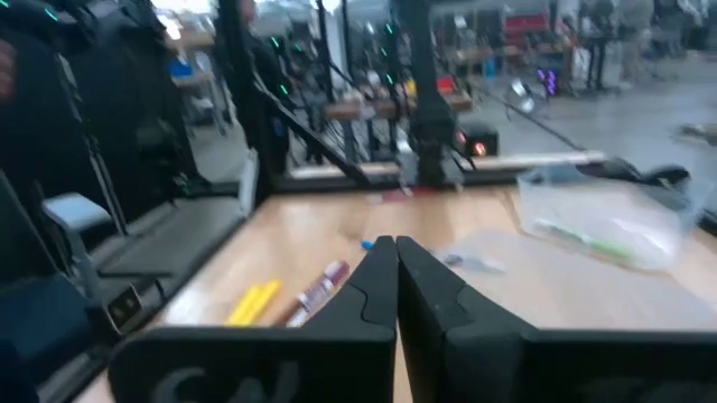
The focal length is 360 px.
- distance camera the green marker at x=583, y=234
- 0.51 m.
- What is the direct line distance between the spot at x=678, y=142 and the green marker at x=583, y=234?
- 3.64 m.
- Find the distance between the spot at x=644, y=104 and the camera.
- 4.17 m.
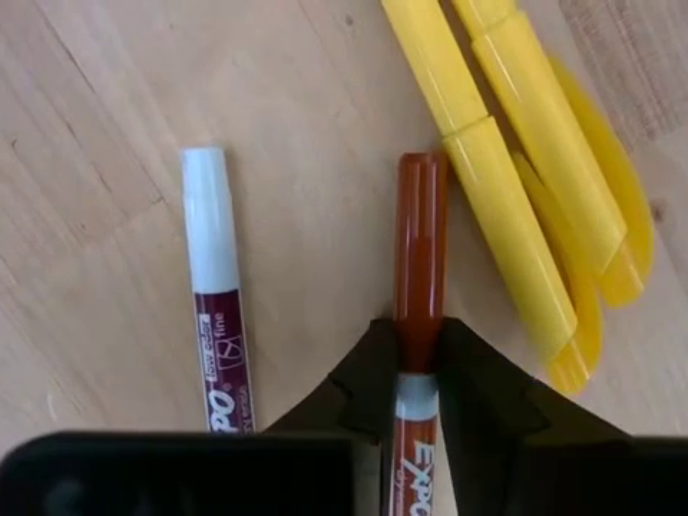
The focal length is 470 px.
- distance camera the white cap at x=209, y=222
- 0.10 m.
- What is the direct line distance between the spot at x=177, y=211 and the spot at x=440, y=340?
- 0.06 m.
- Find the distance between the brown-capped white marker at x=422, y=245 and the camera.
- 0.09 m.
